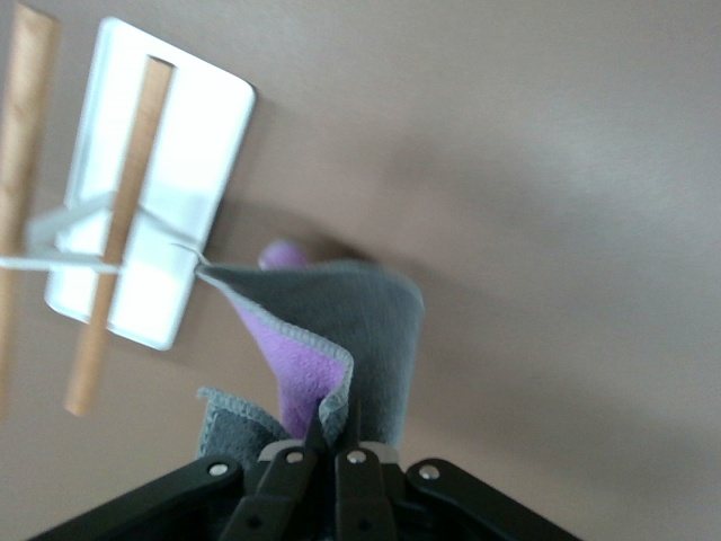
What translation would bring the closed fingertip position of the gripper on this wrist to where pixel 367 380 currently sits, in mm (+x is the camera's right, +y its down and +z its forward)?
(12, -17, 22)

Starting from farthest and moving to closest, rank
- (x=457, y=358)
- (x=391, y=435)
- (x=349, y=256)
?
(x=457, y=358)
(x=349, y=256)
(x=391, y=435)

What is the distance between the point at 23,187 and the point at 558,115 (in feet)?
1.07

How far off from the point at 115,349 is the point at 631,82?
466 millimetres

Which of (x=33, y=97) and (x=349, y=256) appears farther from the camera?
(x=349, y=256)

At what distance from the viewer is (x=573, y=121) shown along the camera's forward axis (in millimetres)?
313

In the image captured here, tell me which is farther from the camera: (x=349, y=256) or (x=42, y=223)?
(x=349, y=256)

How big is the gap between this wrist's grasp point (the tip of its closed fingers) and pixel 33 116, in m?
0.20

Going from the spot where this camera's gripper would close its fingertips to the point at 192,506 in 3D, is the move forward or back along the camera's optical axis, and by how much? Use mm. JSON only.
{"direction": "back", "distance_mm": 65}

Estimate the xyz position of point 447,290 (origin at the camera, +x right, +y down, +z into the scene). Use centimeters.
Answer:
(7.0, 1.2, 36.6)

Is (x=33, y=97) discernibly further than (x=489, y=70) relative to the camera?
No

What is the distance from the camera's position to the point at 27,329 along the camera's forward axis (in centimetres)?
38.2

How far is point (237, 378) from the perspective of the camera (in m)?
0.40

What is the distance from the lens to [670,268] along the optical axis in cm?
35.7

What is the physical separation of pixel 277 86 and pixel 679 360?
1.358ft

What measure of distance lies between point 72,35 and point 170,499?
1.068 ft

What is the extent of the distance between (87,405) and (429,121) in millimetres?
308

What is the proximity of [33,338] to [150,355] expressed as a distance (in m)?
0.10

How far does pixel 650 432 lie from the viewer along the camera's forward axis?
425mm

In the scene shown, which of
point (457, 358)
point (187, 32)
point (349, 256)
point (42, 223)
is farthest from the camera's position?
point (457, 358)

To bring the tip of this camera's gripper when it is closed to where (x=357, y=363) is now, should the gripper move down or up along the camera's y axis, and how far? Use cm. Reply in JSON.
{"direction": "up", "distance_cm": 2.3}

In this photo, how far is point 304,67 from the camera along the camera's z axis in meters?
0.30

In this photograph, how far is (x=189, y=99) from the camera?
0.30 metres

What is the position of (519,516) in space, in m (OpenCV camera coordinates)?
(0.034, 0.053, 0.094)

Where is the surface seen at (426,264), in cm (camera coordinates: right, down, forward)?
(5.1, -0.9, 35.7)

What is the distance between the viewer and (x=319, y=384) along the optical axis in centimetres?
15.9

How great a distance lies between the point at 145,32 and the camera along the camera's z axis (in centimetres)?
29.0
